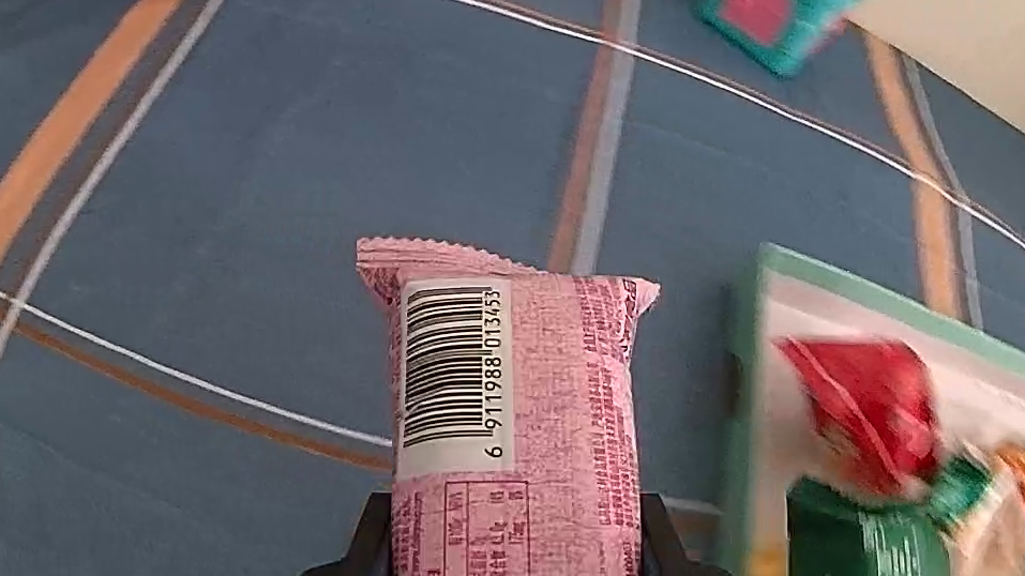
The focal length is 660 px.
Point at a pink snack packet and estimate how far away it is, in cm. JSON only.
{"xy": [514, 437], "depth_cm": 10.4}
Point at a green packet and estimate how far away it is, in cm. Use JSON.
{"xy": [872, 572], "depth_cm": 11.4}
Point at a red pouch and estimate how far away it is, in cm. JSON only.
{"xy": [872, 403], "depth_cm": 20.0}
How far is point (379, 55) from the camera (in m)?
0.277
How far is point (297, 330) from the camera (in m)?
0.217
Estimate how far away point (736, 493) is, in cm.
21.2
